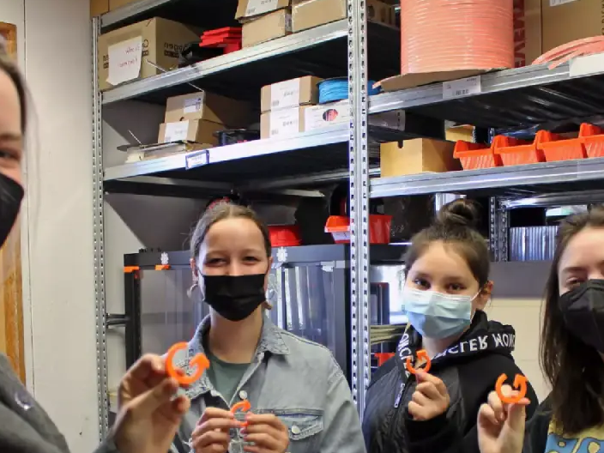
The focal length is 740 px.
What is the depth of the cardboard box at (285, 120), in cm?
269.3
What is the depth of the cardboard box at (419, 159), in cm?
230.1
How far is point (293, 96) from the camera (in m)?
2.675
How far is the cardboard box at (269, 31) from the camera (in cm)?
267.4
